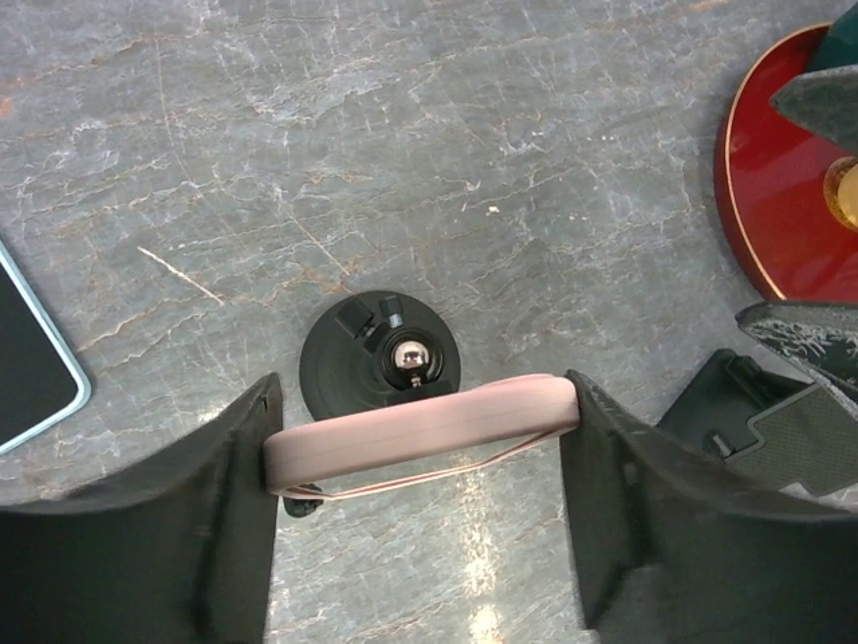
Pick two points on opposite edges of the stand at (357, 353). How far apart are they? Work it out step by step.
Physical size ~ 10.8 cm
Edges: (299, 366), (450, 334)
Apparent size = sqrt((450 - 299)**2 + (366 - 334)**2) = 154 px
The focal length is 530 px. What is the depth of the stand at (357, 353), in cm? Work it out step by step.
Distance = focal length * physical size / apparent size = 530 * 10.8 / 154 = 37.2 cm
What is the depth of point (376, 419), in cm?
11.3
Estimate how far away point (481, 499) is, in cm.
37.5
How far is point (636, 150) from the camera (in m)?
0.44
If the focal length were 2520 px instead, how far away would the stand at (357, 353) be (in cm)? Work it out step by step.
Distance = focal length * physical size / apparent size = 2520 * 10.8 / 154 = 176.7 cm
